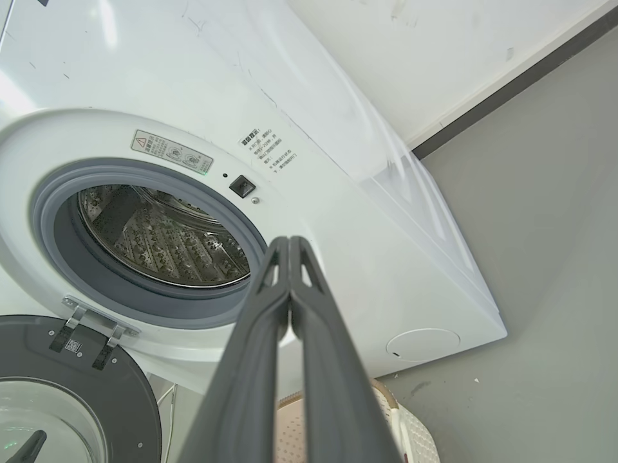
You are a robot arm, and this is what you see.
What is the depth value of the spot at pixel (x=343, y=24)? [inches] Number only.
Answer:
29.4
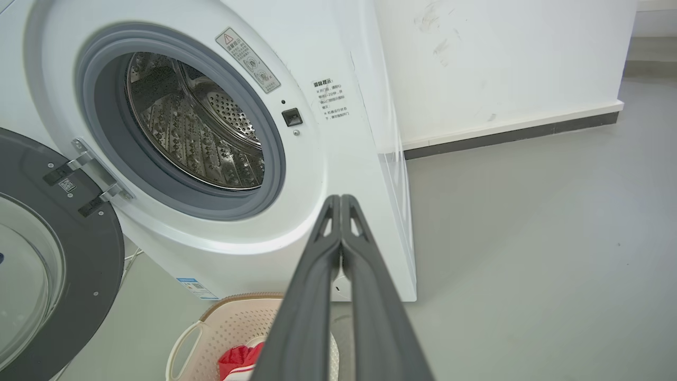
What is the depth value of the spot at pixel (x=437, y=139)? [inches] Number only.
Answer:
37.7
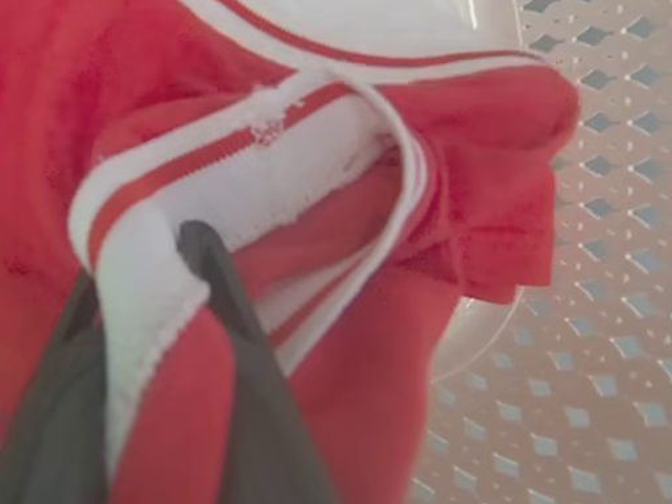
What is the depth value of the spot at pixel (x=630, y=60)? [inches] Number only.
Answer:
8.1
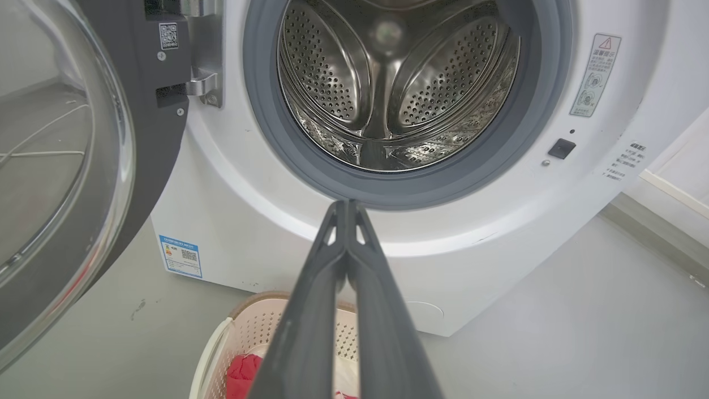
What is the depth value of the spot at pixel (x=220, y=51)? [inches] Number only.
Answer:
11.5
